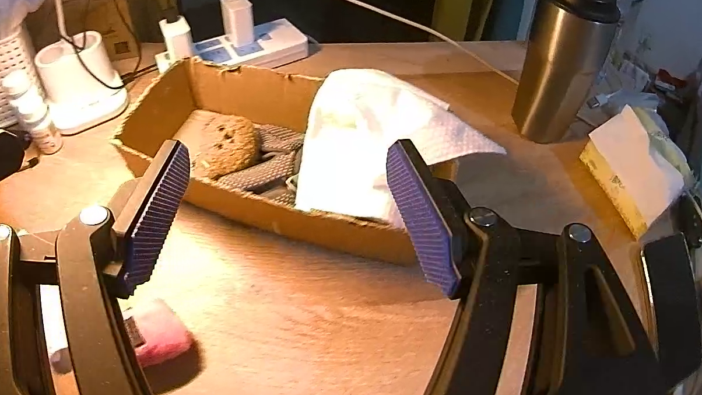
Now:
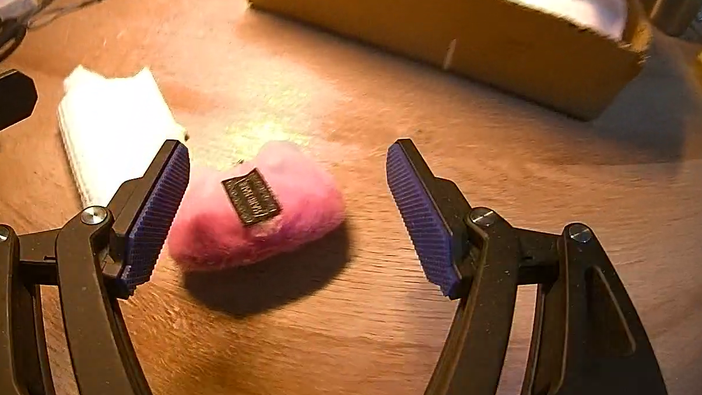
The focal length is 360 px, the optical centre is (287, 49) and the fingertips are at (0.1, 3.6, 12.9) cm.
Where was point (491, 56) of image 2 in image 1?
[307, 231]
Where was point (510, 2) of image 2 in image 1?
[298, 212]
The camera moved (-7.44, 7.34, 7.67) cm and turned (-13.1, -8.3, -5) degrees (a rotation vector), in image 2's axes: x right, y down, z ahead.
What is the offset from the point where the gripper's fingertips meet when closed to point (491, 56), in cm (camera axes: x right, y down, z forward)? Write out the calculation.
Same point in image 1: (307, 231)
Lens distortion: too large to triangulate
Depth by eye ≈ 17.6 cm
Right of the camera ≈ 11.3 cm
Down from the camera ≈ 0.4 cm
Offset = (right, down, depth) − fingertips = (11.3, 0.4, 17.6) − (0.1, 3.6, 12.9) = (11.2, -3.2, 4.7) cm
Between the fingers? no
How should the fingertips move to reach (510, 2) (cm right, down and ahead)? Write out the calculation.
Same point in image 1: (298, 212)
Lens distortion: too large to triangulate
Depth by eye ≈ 14.5 cm
Right of the camera ≈ 10.5 cm
Down from the camera ≈ -2.2 cm
Offset = (right, down, depth) − fingertips = (10.5, -2.2, 14.5) − (0.1, 3.6, 12.9) = (10.4, -5.8, 1.6) cm
Between the fingers? no
